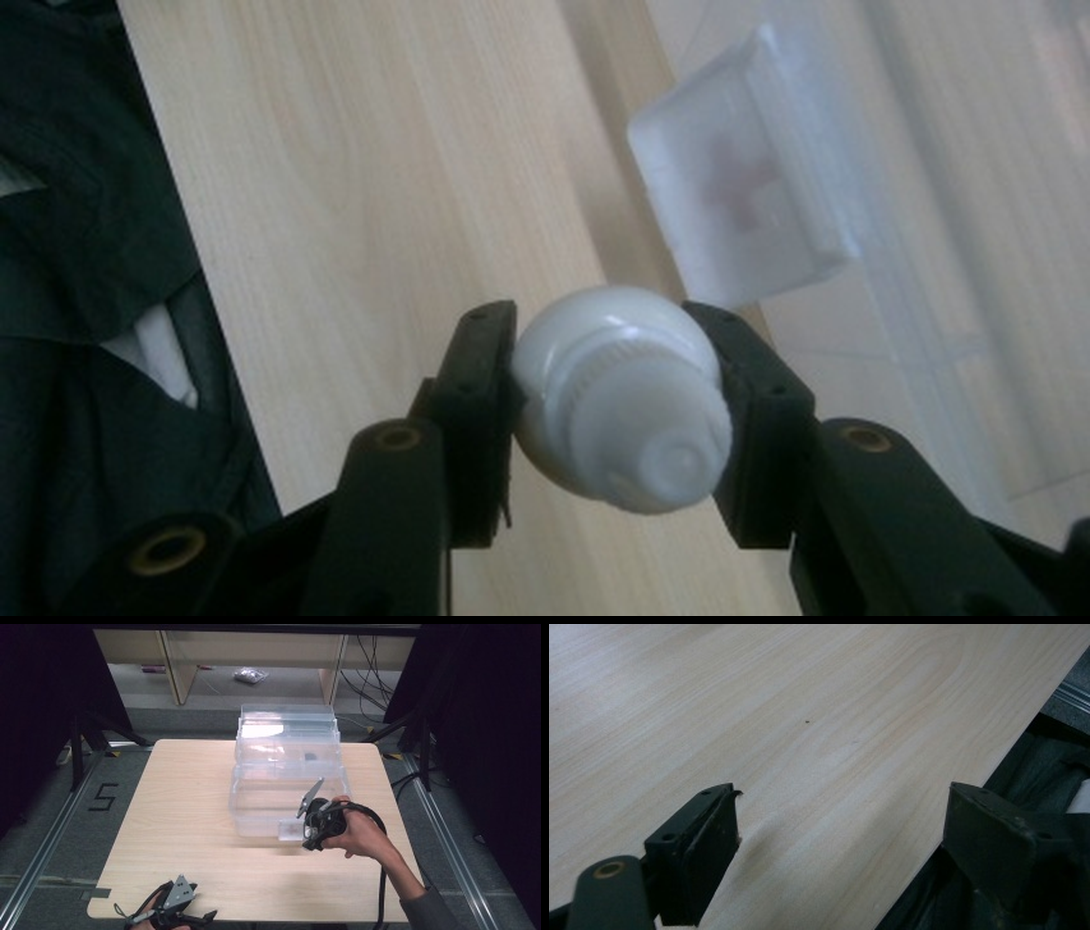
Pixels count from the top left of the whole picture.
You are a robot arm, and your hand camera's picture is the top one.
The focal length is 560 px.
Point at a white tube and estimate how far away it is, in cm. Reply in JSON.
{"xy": [624, 401], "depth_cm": 6.8}
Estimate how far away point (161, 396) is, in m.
0.311
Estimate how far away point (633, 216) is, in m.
0.233
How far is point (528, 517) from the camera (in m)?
0.234
